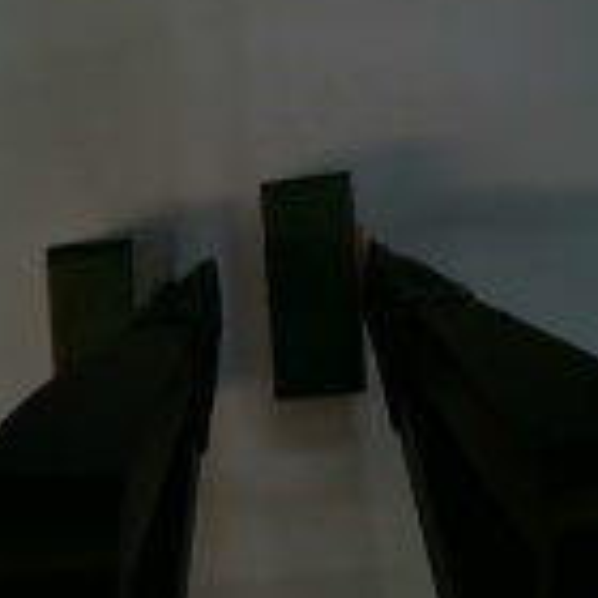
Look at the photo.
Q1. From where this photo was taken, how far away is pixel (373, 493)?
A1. It's roughly 18.4 cm from the lens.

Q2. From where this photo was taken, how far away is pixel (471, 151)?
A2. It's roughly 17.5 cm from the lens.

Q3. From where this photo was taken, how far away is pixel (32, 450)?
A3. It's roughly 7.9 cm from the lens.

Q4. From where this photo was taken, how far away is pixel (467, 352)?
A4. It's roughly 10.0 cm from the lens.

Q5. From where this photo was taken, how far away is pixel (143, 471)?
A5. It's roughly 8.4 cm from the lens.

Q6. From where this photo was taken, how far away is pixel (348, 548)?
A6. It's roughly 18.6 cm from the lens.

